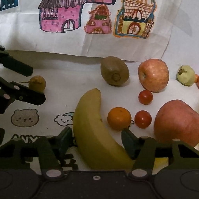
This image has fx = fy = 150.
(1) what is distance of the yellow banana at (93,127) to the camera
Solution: 0.145 metres from the camera.
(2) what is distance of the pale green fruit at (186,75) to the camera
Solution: 0.328 metres from the camera.
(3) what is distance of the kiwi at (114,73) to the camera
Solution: 0.250 metres from the camera.
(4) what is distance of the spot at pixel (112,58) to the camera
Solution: 0.268 metres from the camera.
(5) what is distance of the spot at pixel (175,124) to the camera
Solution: 0.156 metres from the camera.
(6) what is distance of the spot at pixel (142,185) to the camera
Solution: 0.050 metres from the camera.
